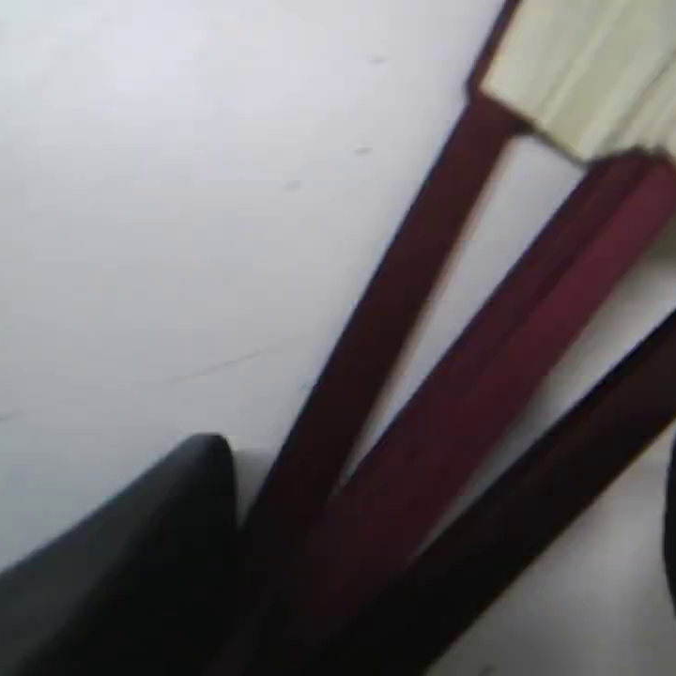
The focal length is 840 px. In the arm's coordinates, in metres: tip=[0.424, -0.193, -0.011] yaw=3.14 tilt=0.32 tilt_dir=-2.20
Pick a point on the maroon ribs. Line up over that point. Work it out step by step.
Maroon ribs: at (503, 358)
Going straight down, the gripper lands at: (435, 470)
Gap right in the image ~ 0.011 m
Gap up in the image ~ 0.018 m
Image right, in the arm's axes = (cos(yaw), sin(yaw)) = (cos(3.14), sin(3.14)) = (-1.000, 0.002)
Image up, in the arm's axes = (-sin(yaw), cos(yaw)) = (-0.002, -1.000)
Move = gap right * image right + gap up * image up = 0.011 * (-1.000, 0.002) + 0.018 * (-0.002, -1.000) = (-0.011, -0.018) m
Goal = tip + move = (0.424, -0.193) + (-0.011, -0.018) = (0.413, -0.211) m
Distance to move = sqrt((-0.011)**2 + (-0.018)**2) = 0.021 m
Already lined up (within 0.02 m)? 0.021 >= 0.02, so no
